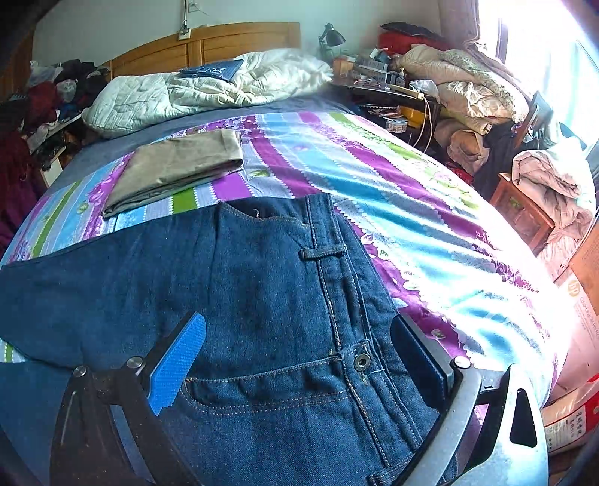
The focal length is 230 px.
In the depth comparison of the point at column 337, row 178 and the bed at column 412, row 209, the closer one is the bed at column 412, row 209.
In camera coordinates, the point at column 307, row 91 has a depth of one hundred four centimetres.
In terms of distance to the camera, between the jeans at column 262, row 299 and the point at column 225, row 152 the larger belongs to the point at column 225, row 152.
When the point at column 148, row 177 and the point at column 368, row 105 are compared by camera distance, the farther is the point at column 368, row 105.
